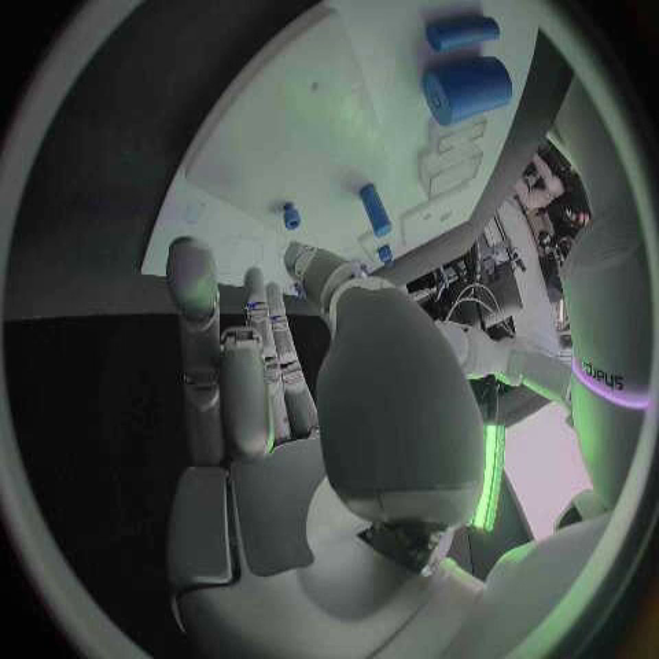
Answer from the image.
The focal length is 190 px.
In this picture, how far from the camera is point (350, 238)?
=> Approximately 24.1 cm
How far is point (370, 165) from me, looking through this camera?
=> Approximately 13.8 cm
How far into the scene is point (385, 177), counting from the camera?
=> Approximately 15.7 cm
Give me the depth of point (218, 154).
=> Approximately 8.0 cm
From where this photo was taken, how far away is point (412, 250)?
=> Approximately 37.8 cm
